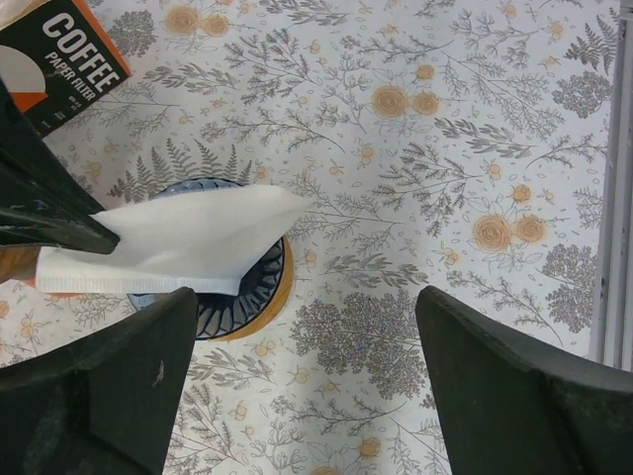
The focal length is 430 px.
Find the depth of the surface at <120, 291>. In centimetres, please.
22.0 cm.
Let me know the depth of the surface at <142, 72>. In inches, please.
19.3 in.
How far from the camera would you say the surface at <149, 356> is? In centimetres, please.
10.4 cm.
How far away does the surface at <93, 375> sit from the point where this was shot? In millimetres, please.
77 mm.
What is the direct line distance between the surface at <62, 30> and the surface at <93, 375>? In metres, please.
0.421 m.
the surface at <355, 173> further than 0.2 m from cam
Yes.
